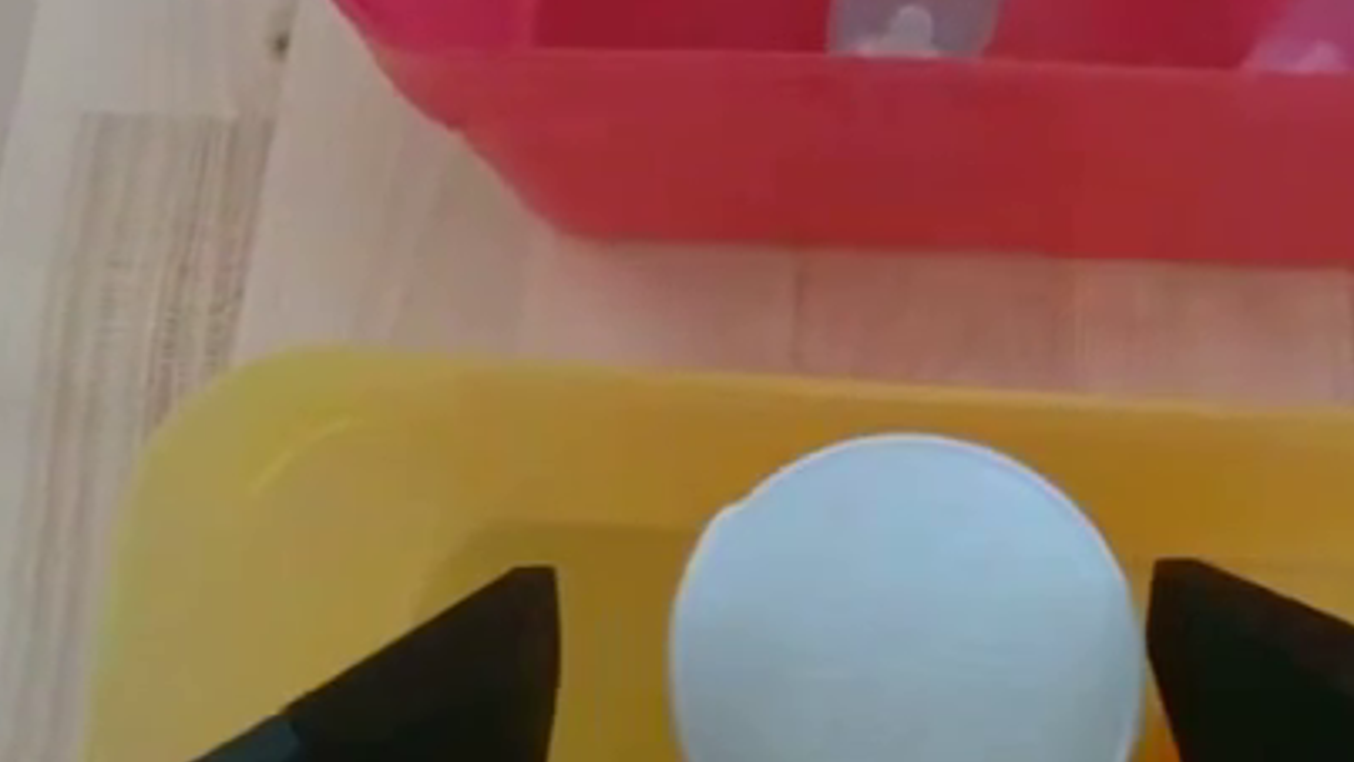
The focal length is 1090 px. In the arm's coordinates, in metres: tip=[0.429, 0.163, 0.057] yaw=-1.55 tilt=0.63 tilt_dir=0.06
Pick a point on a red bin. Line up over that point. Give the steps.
Red bin: at (1039, 115)
Spot straight below the gripper: (868, 612)
Offset right in the picture ≈ 0.022 m
Offset up in the picture ≈ 0.059 m
Picture right, in the arm's axes = (cos(yaw), sin(yaw)) = (cos(-1.55), sin(-1.55)) = (0.021, -1.000)
Picture up, in the arm's axes = (-sin(yaw), cos(yaw)) = (1.000, 0.021)
Move = offset right × picture right + offset up × picture up = 0.022 × (0.021, -1.000) + 0.059 × (1.000, 0.021) = (0.059, -0.021) m
Goal = tip + move = (0.429, 0.163) + (0.059, -0.021) = (0.488, 0.142) m
Distance to move = √(0.059² + (-0.021)²) = 0.063 m
Lined up to begin with (within 0.02 m)? 0.063 ≥ 0.02, so no
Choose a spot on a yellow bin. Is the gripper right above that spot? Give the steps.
Yellow bin: at (371, 468)
Spot straight below the gripper: (868, 612)
Offset right in the picture ≈ -0.060 m
Offset up in the picture ≈ 0.020 m
Picture right, in the arm's axes = (cos(yaw), sin(yaw)) = (cos(-1.55), sin(-1.55)) = (0.021, -1.000)
Picture up, in the arm's axes = (-sin(yaw), cos(yaw)) = (1.000, 0.021)
Move = offset right × picture right + offset up × picture up = -0.060 × (0.021, -1.000) + 0.020 × (1.000, 0.021) = (0.019, 0.060) m
Goal = tip + move = (0.429, 0.163) + (0.019, 0.060) = (0.448, 0.223) m
Distance to move = √(0.019² + 0.060²) = 0.063 m
Lined up (within 0.02 m)? 0.063 ≥ 0.02, so no
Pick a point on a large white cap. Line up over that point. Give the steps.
Large white cap: at (908, 673)
Spot straight below the gripper: (868, 612)
Offset right in the picture ≈ 0.004 m
Offset up in the picture ≈ -0.006 m
Picture right, in the arm's axes = (cos(yaw), sin(yaw)) = (cos(-1.55), sin(-1.55)) = (0.021, -1.000)
Picture up, in the arm's axes = (-sin(yaw), cos(yaw)) = (1.000, 0.021)
Move = offset right × picture right + offset up × picture up = 0.004 × (0.021, -1.000) + (-0.006) × (1.000, 0.021) = (-0.006, -0.004) m
Goal = tip + move = (0.429, 0.163) + (-0.006, -0.004) = (0.423, 0.159) m
Distance to move = √((-0.006)² + (-0.004)²) = 0.007 m
Lined up to begin with (within 0.02 m)? 0.007 < 0.02, so yes
